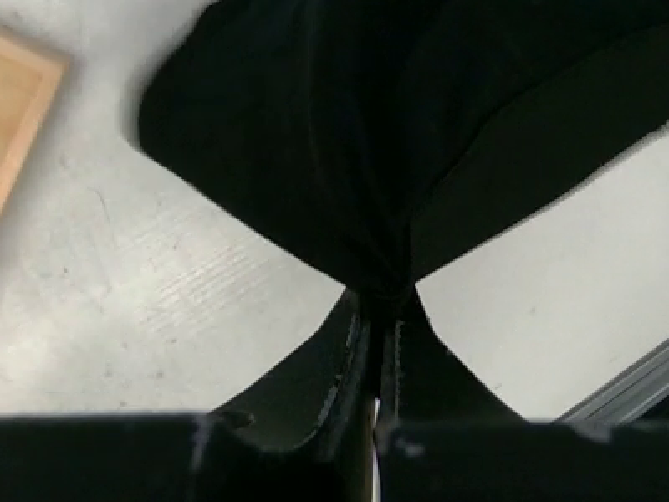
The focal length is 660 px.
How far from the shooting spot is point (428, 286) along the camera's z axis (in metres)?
0.402

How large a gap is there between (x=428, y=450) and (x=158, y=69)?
0.316 metres

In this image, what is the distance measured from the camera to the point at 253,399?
0.085 meters

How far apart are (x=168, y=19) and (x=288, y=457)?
30.7cm

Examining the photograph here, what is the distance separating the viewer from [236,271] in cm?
36.4

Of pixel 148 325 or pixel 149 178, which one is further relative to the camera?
pixel 148 325

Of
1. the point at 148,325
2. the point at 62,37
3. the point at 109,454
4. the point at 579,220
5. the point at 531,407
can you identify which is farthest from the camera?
the point at 531,407

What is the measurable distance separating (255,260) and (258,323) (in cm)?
3.7

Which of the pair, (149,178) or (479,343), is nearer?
(149,178)

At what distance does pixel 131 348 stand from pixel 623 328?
33.0 cm

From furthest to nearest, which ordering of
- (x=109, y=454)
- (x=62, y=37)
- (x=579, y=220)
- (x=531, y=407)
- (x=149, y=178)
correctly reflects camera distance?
(x=531, y=407) > (x=579, y=220) > (x=149, y=178) > (x=62, y=37) > (x=109, y=454)

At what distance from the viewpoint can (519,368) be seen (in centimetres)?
44.2

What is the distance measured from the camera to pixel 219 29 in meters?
0.315

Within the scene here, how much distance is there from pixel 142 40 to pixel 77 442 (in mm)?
309

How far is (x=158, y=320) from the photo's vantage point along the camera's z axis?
36.0cm

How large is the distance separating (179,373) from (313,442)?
1.063 feet

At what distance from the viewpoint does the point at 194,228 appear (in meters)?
0.350

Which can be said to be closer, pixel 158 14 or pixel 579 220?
pixel 158 14

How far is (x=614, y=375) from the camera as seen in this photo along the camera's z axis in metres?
0.472

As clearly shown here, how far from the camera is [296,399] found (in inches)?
3.27

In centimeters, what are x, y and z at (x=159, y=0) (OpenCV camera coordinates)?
(-8.1, -11.7, 31.0)

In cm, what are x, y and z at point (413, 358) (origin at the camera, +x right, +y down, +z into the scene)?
(1.2, 1.6, 9.6)

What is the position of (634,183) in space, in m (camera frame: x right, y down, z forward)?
(0.202, -0.045, 0.423)
